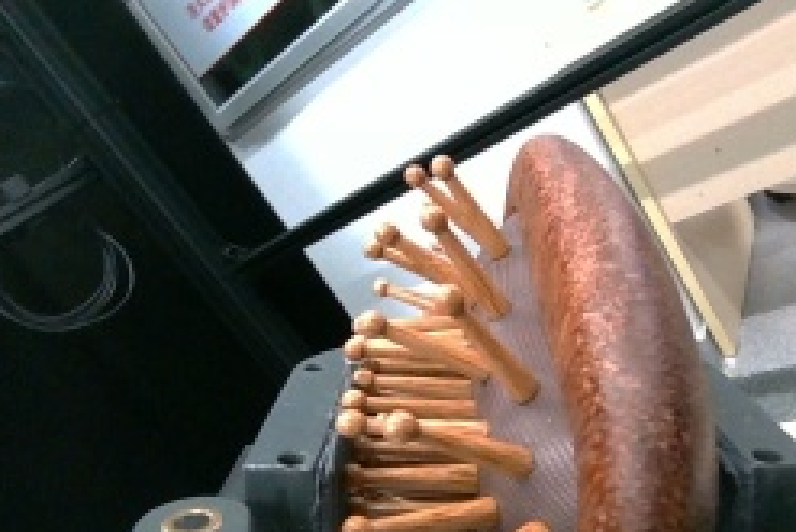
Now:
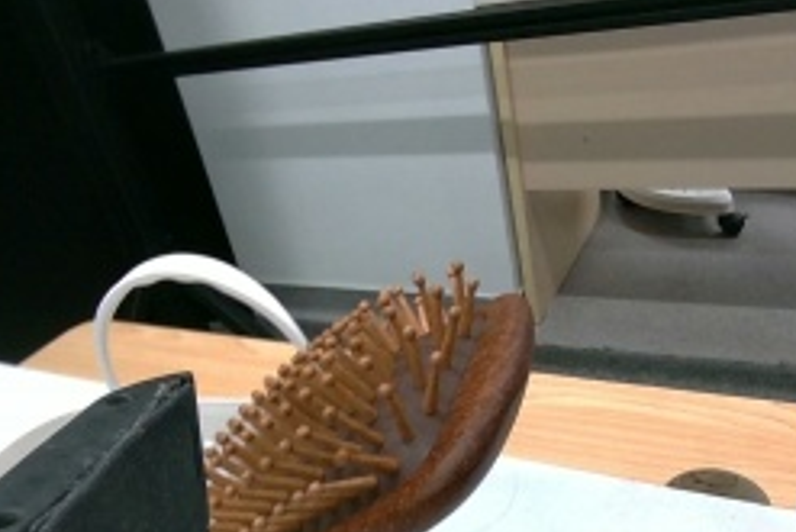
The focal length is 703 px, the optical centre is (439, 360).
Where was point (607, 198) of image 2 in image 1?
[757, 201]
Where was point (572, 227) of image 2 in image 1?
[731, 243]
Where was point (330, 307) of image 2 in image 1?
hidden
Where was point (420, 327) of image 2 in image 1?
moved
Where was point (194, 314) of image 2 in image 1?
hidden
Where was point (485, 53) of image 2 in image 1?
[583, 109]
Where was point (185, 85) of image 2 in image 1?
[313, 252]
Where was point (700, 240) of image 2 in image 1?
out of view
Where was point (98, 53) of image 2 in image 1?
[236, 253]
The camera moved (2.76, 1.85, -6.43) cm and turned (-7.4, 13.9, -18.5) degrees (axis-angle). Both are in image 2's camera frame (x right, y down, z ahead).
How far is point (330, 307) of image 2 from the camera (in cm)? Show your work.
Match in image 1: hidden, so can't triangulate
Depth ≈ 177.6 cm
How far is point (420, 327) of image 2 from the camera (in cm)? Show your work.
Match in image 1: it moved, so can't triangulate
Depth ≈ 16.7 cm
